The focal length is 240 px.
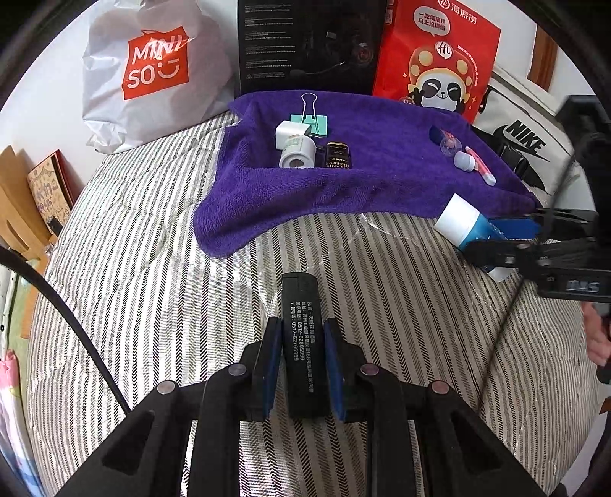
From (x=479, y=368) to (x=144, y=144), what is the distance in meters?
0.44

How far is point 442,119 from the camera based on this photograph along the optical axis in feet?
0.89

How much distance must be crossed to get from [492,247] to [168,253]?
0.748ft

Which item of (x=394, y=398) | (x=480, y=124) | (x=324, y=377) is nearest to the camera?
(x=394, y=398)

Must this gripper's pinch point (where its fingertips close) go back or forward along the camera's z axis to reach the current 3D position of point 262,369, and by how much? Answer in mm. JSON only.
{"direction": "back", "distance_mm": 49}

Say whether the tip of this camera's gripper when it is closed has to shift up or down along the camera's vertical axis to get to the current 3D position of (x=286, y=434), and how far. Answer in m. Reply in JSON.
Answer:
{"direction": "down", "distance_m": 0.049}

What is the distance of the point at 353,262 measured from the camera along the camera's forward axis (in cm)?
15.3

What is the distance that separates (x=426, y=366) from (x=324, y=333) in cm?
6.8

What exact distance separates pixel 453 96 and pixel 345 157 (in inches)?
12.36

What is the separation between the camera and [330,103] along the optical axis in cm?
26.1

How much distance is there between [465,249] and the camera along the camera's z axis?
0.14m

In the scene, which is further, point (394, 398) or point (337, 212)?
point (337, 212)

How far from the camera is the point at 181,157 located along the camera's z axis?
222 mm

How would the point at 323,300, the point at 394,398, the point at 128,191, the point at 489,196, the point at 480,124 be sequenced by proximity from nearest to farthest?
the point at 394,398 → the point at 323,300 → the point at 489,196 → the point at 128,191 → the point at 480,124

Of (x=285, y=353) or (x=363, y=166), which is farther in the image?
(x=363, y=166)

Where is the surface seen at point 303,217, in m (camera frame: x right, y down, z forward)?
(0.001, -0.036, 0.173)

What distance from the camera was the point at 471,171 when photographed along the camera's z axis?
0.732ft

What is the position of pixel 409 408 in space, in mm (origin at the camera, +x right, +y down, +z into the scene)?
(37, 48, 63)

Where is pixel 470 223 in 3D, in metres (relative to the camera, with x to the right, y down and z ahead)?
(0.125, -0.031, 0.140)

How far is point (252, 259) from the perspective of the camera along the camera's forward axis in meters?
0.15

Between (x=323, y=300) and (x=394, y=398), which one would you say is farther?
(x=323, y=300)

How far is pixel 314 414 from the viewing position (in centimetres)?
9.8

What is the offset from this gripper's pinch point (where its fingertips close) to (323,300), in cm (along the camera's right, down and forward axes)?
(1.3, -1.4, 0.7)

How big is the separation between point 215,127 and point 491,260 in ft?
1.11

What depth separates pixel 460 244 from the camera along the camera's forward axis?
150 millimetres

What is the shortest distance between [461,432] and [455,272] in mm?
135

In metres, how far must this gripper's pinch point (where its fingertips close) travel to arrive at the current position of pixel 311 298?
0.02
